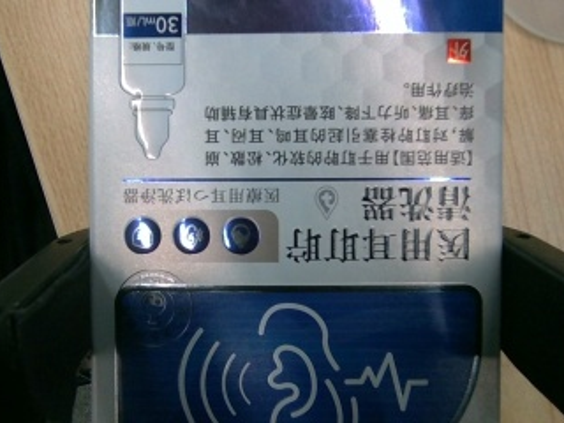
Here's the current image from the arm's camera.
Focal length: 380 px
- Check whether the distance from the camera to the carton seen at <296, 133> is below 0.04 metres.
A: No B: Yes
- A
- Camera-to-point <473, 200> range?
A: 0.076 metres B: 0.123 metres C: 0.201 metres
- A
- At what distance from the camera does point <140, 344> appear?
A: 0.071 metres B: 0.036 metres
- A
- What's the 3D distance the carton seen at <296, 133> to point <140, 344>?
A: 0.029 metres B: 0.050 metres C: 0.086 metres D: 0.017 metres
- B
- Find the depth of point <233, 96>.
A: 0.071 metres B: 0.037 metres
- A
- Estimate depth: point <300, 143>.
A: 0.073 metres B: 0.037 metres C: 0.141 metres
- A
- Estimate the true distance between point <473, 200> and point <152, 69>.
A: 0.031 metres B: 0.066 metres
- B
